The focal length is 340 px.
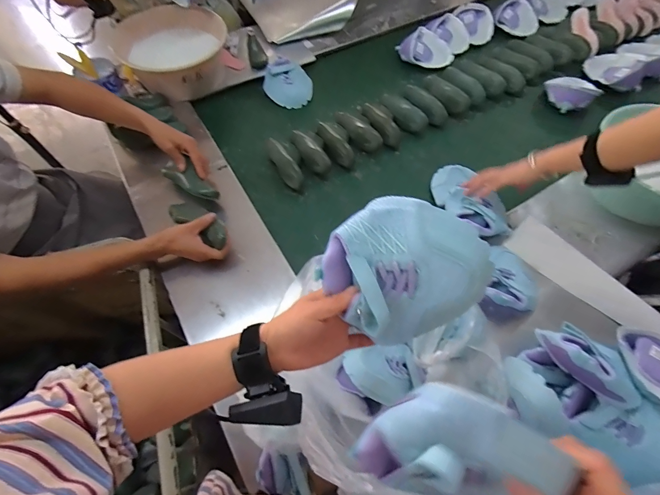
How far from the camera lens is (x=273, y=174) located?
2.895ft

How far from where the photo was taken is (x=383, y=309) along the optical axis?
32.3cm

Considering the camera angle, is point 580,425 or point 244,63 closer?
point 580,425

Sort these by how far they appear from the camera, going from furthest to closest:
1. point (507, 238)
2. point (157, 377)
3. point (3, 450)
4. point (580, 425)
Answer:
point (507, 238) > point (580, 425) > point (157, 377) > point (3, 450)

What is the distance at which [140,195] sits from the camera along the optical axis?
0.839m

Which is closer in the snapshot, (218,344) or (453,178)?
(218,344)

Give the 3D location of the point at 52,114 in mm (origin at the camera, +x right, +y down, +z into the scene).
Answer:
(-1721, -825, 2070)

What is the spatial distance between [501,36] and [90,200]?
1406 millimetres

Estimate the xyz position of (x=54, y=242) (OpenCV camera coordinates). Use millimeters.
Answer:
(-666, -11, 808)

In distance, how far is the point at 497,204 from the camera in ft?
2.620

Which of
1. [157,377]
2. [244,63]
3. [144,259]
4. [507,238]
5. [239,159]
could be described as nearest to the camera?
[157,377]

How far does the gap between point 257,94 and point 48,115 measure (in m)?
1.806

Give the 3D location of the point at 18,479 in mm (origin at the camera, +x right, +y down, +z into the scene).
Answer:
(-216, 161, 231)

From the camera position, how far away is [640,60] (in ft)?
3.383

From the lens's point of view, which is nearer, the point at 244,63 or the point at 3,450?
the point at 3,450

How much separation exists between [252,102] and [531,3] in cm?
105.7

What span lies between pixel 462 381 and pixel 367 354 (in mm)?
179

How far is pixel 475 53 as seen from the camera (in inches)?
45.31

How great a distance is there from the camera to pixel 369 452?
0.948 ft

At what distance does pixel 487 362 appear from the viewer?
0.572 metres

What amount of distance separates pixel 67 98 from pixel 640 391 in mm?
1252

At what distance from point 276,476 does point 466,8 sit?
4.819 ft

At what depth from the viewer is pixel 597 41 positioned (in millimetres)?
1131
